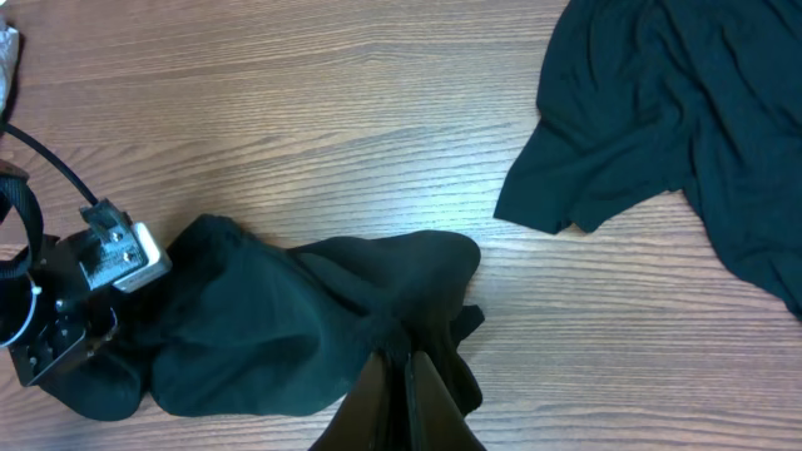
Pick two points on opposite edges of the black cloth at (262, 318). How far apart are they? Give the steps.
True size ≈ 17.3 cm
Endpoints: (261, 242), (264, 414)
Apparent size = √((264 - 261)² + (414 - 242)²) = 172 px
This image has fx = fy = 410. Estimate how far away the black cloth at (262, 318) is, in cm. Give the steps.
Depth = focal length · true size / apparent size = 410 · 17.3 / 172 = 41.2 cm
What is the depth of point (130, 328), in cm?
40.5
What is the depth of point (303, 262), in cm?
41.8
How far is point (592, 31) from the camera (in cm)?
40.5
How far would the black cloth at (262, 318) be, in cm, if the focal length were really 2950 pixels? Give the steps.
Depth = focal length · true size / apparent size = 2950 · 17.3 / 172 = 296.7 cm
